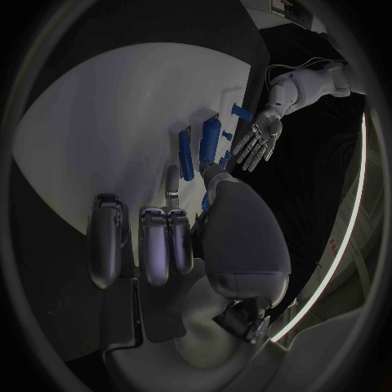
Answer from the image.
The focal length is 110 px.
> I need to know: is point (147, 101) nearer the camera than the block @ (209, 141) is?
Yes
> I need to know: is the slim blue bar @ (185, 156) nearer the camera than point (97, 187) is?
No
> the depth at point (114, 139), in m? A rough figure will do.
0.06 m, roughly.
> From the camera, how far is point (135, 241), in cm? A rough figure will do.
Looks like 14 cm.
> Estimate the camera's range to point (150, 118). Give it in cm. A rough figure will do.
Depth: 8 cm.
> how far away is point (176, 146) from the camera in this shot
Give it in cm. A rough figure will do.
About 11 cm.
